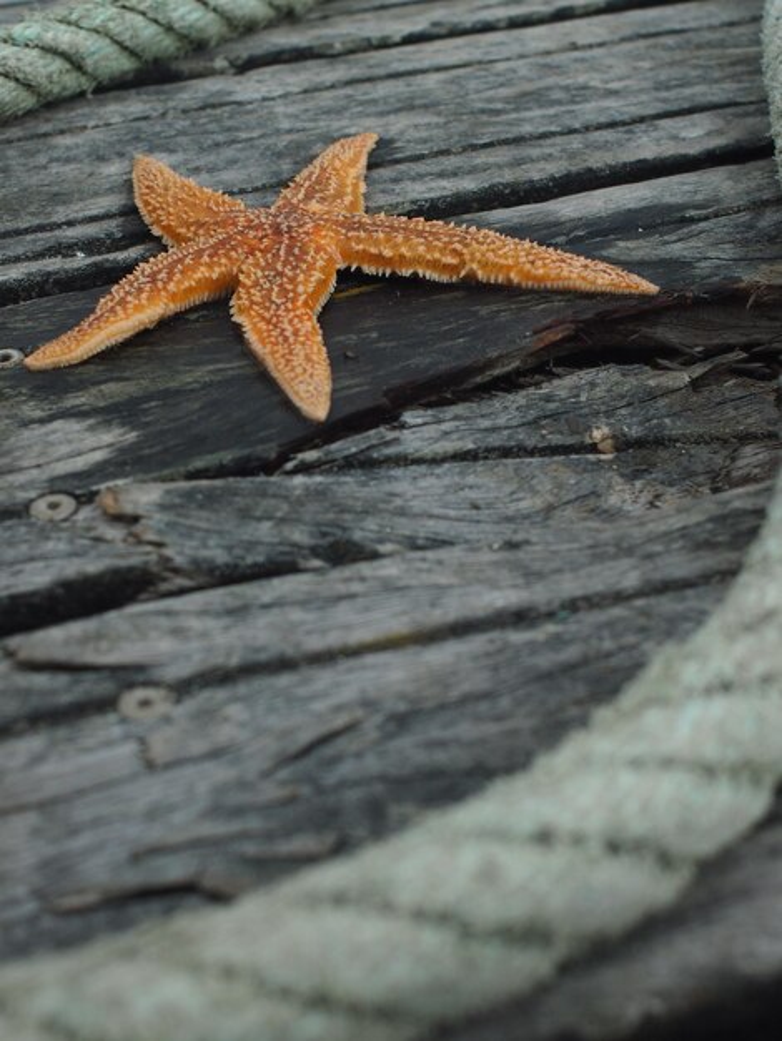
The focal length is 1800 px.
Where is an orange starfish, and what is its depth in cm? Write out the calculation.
Location: (300, 263)
Edges: (25, 363), (649, 283)
Size in pixels = √((649 − 25)² + (363 − 283)²) = 629 px
Actual size ≈ 14.5 cm
Distance = focal length × actual size ÷ size in pixels = 1800 × 14.5 ÷ 629 = 41.5 cm
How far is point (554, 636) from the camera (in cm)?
33.2
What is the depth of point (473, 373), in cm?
39.5
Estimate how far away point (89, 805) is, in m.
0.309
